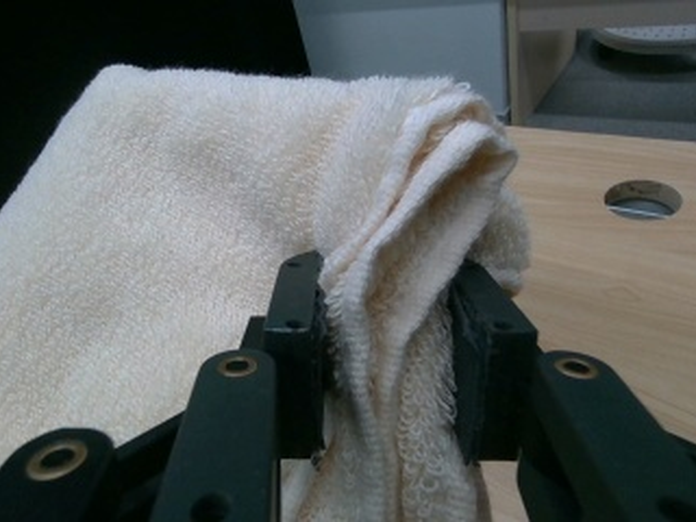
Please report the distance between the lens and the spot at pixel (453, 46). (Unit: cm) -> I'd estimate 142.0 centimeters.
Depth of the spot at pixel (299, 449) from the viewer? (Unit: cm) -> Maybe 7.6 centimeters.
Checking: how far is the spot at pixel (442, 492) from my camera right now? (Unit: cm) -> The camera is 8.1 centimeters from the spot at pixel (442, 492).
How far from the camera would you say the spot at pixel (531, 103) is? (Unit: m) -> Close to 1.557 meters.
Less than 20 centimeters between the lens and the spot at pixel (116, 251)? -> Yep.
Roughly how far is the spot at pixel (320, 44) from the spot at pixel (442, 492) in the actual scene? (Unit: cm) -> Just about 169.2 centimeters.
